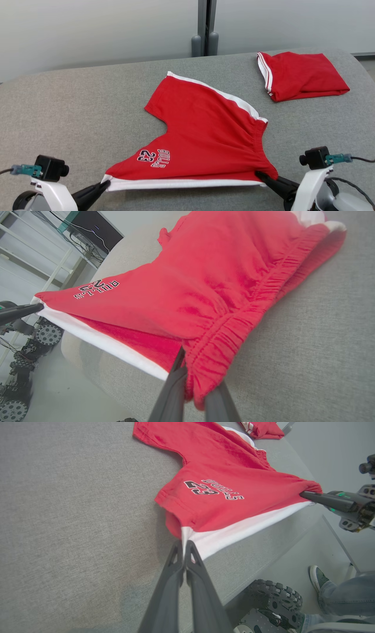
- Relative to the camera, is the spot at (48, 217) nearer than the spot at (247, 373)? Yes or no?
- No
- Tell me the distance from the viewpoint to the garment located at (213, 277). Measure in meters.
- 0.168 metres
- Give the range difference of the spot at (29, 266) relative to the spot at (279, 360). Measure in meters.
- 1.733 metres
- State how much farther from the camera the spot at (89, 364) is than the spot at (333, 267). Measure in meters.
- 0.198 metres
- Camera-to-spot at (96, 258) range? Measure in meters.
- 1.676 metres
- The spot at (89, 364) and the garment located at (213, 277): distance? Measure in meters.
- 0.328 metres
